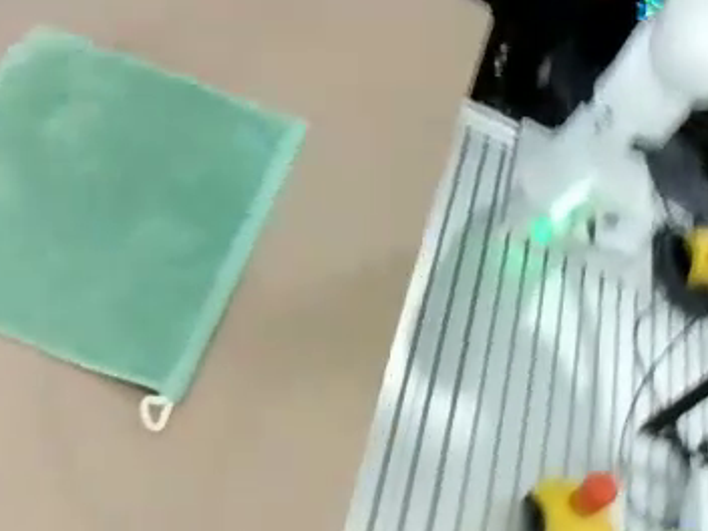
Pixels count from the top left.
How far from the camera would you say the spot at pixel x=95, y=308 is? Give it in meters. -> approx. 0.571 m
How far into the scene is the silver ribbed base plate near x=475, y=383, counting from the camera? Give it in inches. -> approx. 31.7 in
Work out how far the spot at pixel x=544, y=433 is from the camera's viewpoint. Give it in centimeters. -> approx. 79.4 cm
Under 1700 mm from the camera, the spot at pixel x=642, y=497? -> yes
